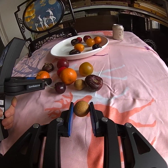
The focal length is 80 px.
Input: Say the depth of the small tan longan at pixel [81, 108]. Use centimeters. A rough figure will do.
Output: around 11cm
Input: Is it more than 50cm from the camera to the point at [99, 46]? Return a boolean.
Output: false
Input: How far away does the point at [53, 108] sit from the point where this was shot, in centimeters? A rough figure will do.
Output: around 16cm
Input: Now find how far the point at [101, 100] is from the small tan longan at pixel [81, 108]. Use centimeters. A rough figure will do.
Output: around 6cm
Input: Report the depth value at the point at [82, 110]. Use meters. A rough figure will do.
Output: around 0.11m
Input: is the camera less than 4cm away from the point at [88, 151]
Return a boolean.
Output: false
